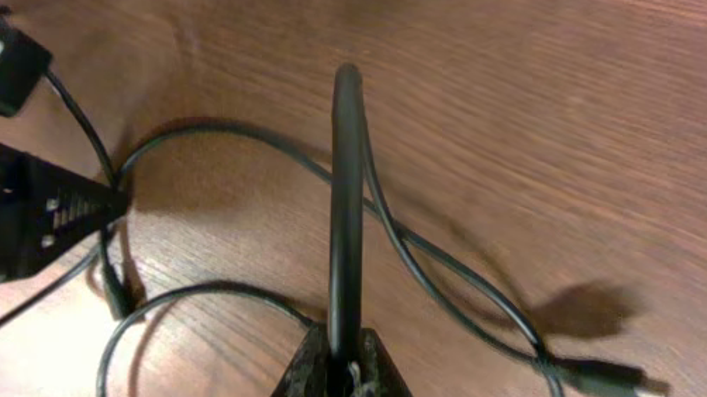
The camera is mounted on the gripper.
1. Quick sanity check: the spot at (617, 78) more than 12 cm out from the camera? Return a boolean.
true
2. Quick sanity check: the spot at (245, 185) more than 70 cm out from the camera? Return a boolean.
false
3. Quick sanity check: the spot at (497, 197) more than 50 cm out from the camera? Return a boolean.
false
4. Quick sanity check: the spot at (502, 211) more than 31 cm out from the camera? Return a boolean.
false
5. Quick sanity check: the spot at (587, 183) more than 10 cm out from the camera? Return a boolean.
true
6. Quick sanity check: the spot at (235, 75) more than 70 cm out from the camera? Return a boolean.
false
